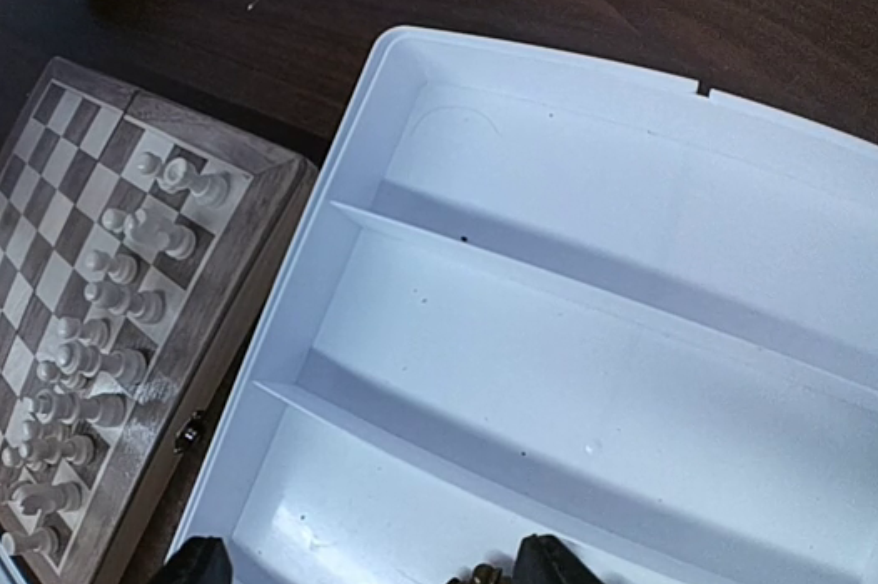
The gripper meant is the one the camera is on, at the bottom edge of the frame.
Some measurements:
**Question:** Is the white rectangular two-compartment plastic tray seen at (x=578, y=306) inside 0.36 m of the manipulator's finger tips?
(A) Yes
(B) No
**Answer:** (A)

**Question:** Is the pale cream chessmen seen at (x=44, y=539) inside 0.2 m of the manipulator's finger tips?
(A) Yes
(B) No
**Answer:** (B)

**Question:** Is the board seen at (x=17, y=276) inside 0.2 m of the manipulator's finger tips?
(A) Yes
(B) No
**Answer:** (B)

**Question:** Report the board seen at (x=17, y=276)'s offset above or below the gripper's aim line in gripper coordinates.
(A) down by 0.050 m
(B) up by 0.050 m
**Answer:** (A)

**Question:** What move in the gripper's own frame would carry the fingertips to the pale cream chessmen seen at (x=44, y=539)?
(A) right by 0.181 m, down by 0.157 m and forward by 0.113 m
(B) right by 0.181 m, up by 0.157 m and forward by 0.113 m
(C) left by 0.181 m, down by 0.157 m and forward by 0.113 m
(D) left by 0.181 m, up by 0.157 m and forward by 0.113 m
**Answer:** (C)

